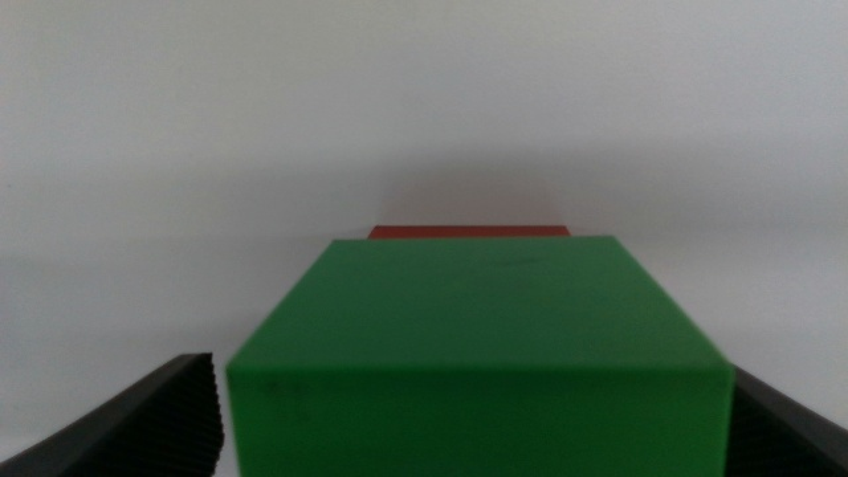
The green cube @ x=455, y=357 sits 44mm from the gripper's fingertips.
